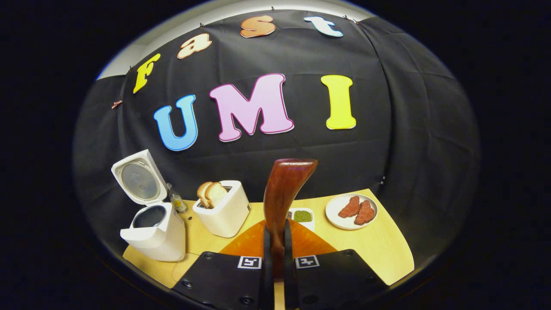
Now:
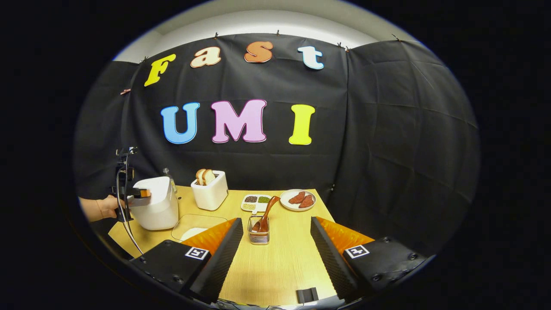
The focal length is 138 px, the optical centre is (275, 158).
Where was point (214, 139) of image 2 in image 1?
[222, 137]
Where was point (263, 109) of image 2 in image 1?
[282, 85]
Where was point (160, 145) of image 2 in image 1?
[161, 155]
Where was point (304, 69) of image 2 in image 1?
[322, 37]
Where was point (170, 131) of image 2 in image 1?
[167, 137]
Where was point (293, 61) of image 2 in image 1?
[305, 30]
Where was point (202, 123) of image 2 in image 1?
[202, 119]
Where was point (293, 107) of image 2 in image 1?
[324, 79]
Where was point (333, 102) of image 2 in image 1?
[370, 72]
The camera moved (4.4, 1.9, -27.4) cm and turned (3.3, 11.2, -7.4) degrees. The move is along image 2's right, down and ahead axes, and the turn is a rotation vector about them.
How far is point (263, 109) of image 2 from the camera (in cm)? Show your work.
Same point in image 1: (282, 85)
Lens distortion: too large to triangulate
Depth by eye ≈ 84.0 cm
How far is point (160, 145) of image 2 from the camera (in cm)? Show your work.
Same point in image 1: (161, 155)
Lens distortion: too large to triangulate
Depth by eye ≈ 78.4 cm
